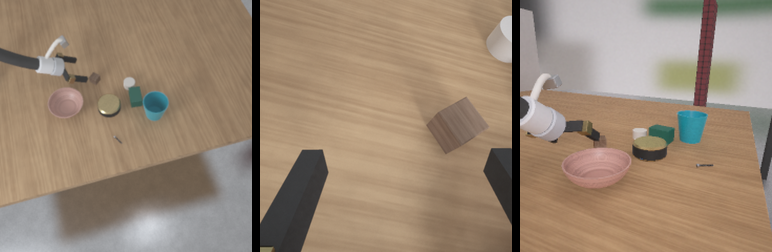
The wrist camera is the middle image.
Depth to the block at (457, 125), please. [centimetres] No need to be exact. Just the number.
15
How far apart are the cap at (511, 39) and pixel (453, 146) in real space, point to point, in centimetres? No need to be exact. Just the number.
14
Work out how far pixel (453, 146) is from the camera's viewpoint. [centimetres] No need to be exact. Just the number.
15
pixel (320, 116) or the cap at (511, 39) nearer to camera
pixel (320, 116)
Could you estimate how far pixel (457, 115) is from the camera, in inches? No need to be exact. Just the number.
6
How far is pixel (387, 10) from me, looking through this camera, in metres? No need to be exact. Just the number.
0.22
